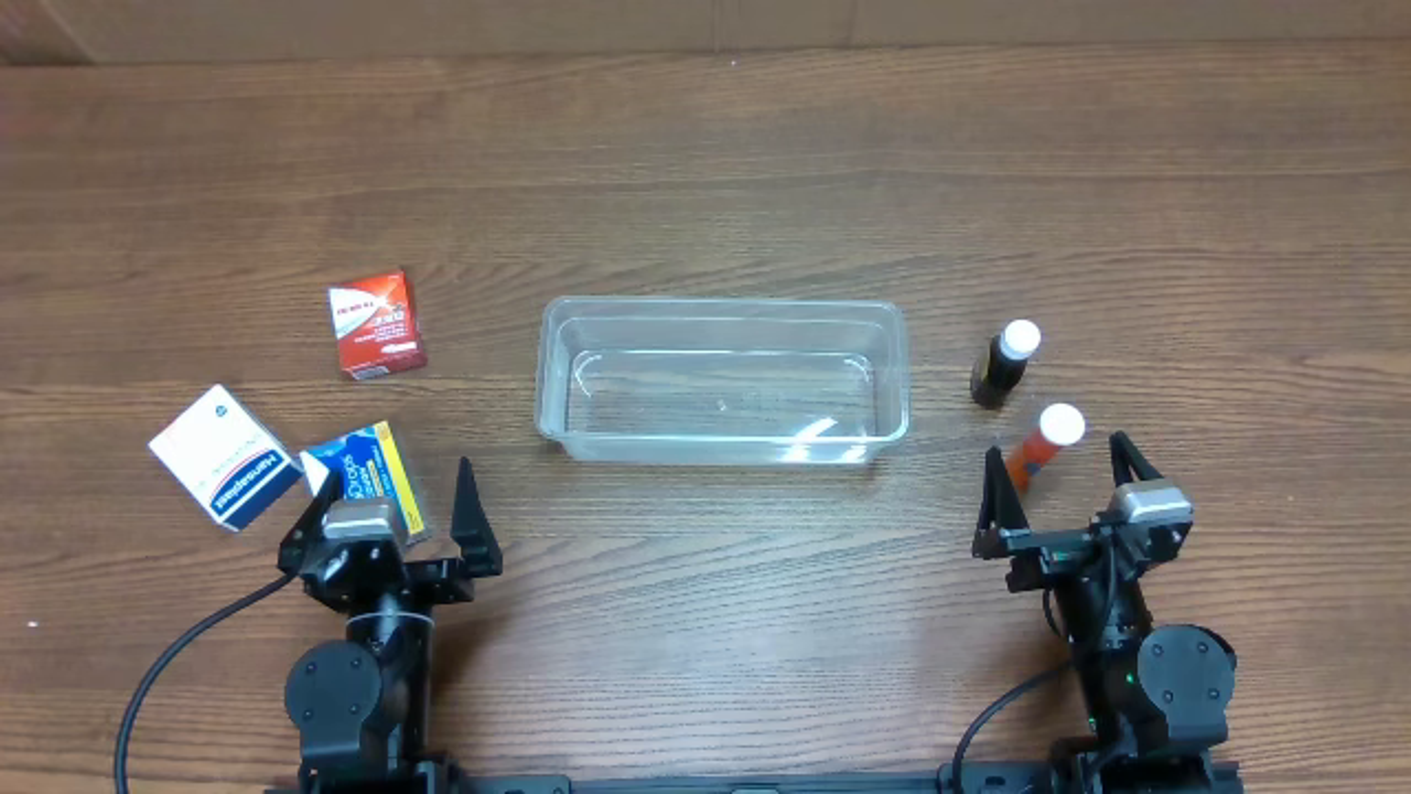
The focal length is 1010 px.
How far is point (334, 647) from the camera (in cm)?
59.9
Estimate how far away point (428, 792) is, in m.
0.637
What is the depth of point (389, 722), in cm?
62.0
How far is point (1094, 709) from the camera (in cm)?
67.0
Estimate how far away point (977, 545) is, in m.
0.737
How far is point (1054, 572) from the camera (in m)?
0.692
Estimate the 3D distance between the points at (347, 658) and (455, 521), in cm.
13.2
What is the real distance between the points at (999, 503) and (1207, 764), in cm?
20.7
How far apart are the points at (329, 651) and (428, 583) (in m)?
0.107
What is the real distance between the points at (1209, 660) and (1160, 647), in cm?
2.8
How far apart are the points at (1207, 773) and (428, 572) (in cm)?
52.4
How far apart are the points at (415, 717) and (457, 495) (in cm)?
15.3
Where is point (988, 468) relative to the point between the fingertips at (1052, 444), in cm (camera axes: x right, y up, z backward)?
-5.0, -1.8, 0.9
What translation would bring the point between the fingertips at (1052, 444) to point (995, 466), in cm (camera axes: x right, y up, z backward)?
-4.9, -1.5, 2.2
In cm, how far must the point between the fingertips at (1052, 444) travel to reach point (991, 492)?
6.1
